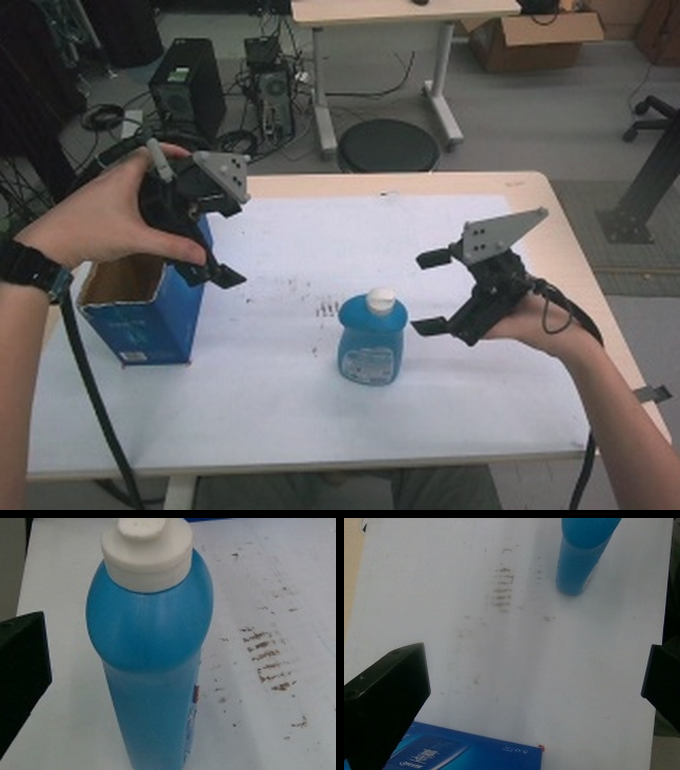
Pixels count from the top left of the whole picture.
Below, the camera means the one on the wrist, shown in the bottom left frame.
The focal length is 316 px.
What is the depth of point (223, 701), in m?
0.268
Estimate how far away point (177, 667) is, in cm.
11.7
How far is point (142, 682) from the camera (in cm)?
12.1
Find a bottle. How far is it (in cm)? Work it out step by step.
Pixel: (152, 649)
Edge pixels: (89, 629), (201, 648)
Size in pixels = √((201 − 89)² + (648 − 629)²) = 114 px
True size ≈ 4.2 cm
Distance from the camera = focal length × true size ÷ size in pixels = 316 × 4.2 ÷ 114 = 11.6 cm
